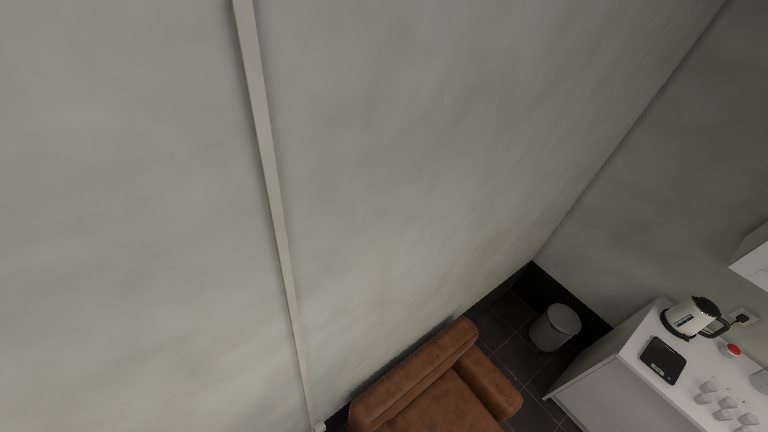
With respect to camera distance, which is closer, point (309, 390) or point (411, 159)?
point (411, 159)

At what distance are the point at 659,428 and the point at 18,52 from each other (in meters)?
2.60

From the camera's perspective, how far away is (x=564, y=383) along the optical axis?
2169 mm

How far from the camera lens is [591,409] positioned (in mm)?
2048

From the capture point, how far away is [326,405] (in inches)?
61.28

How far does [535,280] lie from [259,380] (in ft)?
8.08

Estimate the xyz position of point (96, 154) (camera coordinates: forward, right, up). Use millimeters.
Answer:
(327, -288, 62)

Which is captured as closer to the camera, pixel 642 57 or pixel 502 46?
pixel 502 46

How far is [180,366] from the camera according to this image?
2.097 feet

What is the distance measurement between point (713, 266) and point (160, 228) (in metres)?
2.47

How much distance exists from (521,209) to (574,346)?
1894mm

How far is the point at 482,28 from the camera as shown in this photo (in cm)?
55.9

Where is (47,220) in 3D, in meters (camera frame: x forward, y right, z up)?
(0.337, -0.347, -0.005)

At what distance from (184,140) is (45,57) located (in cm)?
12.5

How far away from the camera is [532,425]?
88.62 inches

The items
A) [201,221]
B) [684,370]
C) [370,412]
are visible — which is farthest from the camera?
[684,370]

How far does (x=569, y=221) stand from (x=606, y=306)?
2.198 feet

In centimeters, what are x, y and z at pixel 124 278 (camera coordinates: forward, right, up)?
(43.7, -34.7, -8.4)

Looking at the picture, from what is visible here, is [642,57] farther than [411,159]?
Yes

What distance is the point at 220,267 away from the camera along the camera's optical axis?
0.54 m

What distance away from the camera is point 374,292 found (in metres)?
1.02

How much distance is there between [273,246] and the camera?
0.58 metres

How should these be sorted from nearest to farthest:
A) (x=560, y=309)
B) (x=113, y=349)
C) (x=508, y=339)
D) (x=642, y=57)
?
1. (x=113, y=349)
2. (x=642, y=57)
3. (x=560, y=309)
4. (x=508, y=339)
